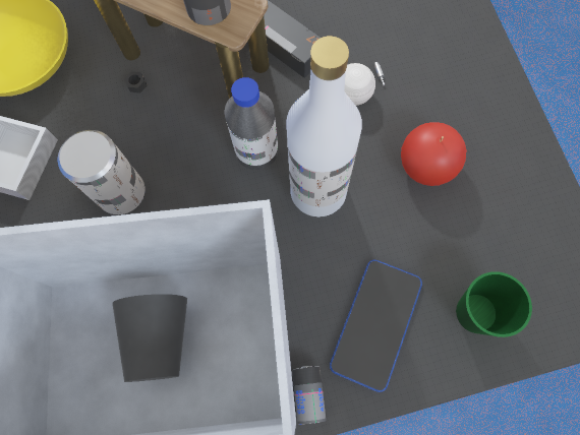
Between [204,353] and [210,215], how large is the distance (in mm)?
239

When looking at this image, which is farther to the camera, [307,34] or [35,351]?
[307,34]

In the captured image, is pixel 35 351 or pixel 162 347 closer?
pixel 162 347

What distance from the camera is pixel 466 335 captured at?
2.051 feet

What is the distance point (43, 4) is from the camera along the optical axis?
2.477 ft

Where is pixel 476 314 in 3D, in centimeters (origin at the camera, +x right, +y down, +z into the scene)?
(23.1, 12.0, 62.9)

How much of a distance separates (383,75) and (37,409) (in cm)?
61.8

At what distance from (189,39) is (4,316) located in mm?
464

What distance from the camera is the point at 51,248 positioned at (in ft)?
1.639

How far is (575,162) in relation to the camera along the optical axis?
1653mm

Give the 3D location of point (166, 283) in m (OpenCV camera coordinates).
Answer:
(-0.158, 0.084, 0.652)

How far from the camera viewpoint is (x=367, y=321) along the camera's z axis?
0.625m

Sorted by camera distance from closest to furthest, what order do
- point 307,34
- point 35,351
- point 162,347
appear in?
point 162,347 < point 35,351 < point 307,34

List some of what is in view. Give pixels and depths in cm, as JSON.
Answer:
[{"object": "cup", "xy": [495, 306], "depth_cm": 62.9}, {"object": "bowl", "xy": [14, 43], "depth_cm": 77.1}, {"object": "bottle", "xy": [251, 125], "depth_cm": 59.2}]

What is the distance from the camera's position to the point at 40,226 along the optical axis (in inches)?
17.71

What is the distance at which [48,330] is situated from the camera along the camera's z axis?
0.631 m

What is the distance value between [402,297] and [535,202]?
0.226 metres

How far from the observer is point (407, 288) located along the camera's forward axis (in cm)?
63.7
